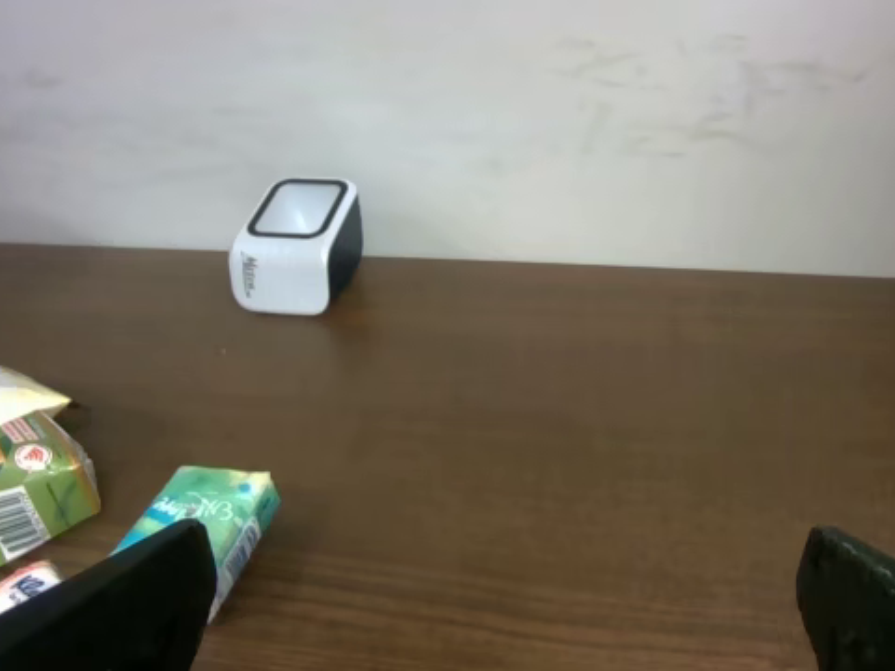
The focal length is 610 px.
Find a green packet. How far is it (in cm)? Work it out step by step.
Pixel: (220, 496)
Endpoints: (162, 492), (250, 555)
Span in the image = √((250 - 162)² + (555 - 492)²) = 108 px
Physical span ≈ 5.5 cm
Distance from the camera = focal length × physical span / span in the image = 610 × 5.5 / 108 = 31.1 cm
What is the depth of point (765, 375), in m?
0.444
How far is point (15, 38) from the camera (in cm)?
58.3
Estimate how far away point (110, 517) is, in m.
0.329
